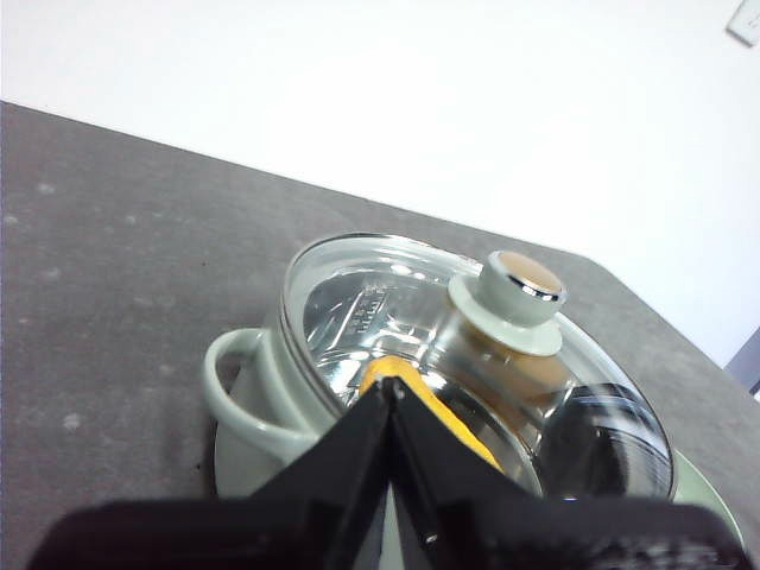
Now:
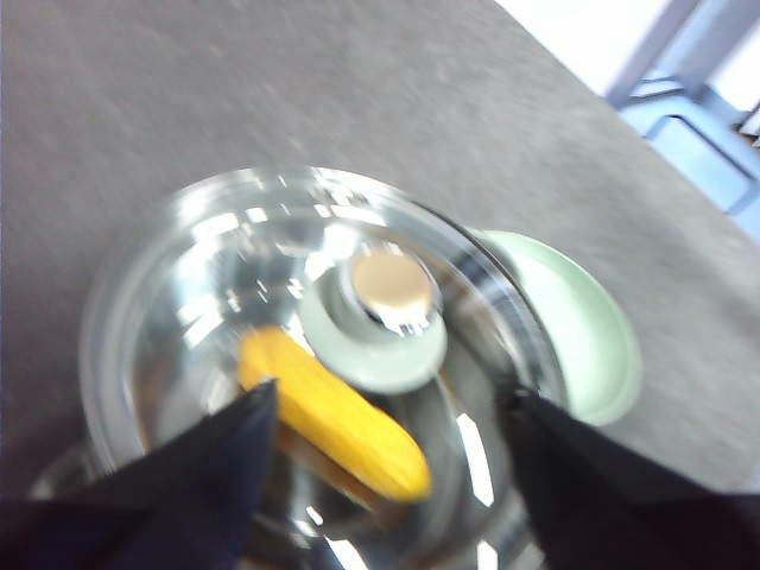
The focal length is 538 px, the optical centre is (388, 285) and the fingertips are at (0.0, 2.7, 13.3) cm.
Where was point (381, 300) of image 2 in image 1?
[521, 275]
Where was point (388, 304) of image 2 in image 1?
[527, 279]
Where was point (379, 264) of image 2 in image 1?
[520, 262]
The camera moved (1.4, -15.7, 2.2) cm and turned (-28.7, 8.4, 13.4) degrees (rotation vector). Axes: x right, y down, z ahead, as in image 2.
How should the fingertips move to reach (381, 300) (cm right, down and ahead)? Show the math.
Same point in image 1: (521, 275)
Lens distortion: small
Without the rotation = (521, 275) rotated by (28.7, -8.4, -13.4) degrees = (412, -44)
Disparity in y = -44 − 300 = -344 px
Pixels from centre = -44 − 285 = -329 px
Depth = (focal length × move down − pixels from centre × move ahead) ÷ disparity = (538 × (-15.7) − (-329) × 2.2) ÷ (-344) = (-8446.6 − (-723.8)) ÷ (-344) = -7722.8 ÷ (-344) = 22.4 cm
Right of the camera = (x − centre x) × depth ÷ focal length = (381 − 388) × 22.4 ÷ 538 = -0.3 cm
Down from the camera = (y − centre y) × depth ÷ focal length = (300 − 285) × 22.4 ÷ 538 = 0.6 cm
From the fingertips = (right, down, depth) − fingertips = (-0.3, 0.6, 22.4) − (0.0, 2.7, 13.3) = (-0.3, -2.1, 9.1) cm
If I closed now, would that point be between the fingertips? no
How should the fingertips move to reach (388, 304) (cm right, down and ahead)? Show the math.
Same point in image 1: (527, 279)
Lens distortion: small
Without the rotation = (527, 279) rotated by (28.7, -8.4, -13.4) degrees = (419, -40)
Disparity in y = -40 − 304 = -344 px
Pixels from centre = -40 − 285 = -325 px
Depth = (focal length × move down − pixels from centre × move ahead) ÷ disparity = (538 × (-15.7) − (-325) × 2.2) ÷ (-344) = (-8446.6 − (-715)) ÷ (-344) = -7731.6 ÷ (-344) = 22.5 cm
Right of the camera = (x − centre x) × depth ÷ focal length = (388 − 388) × 22.5 ÷ 538 = 0.0 cm
Down from the camera = (y − centre y) × depth ÷ focal length = (304 − 285) × 22.5 ÷ 538 = 0.8 cm
From the fingertips = (right, down, depth) − fingertips = (0.0, 0.8, 22.5) − (0.0, 2.7, 13.3) = (0.0, -1.9, 9.2) cm
If I closed now, would that point be between the fingertips? no
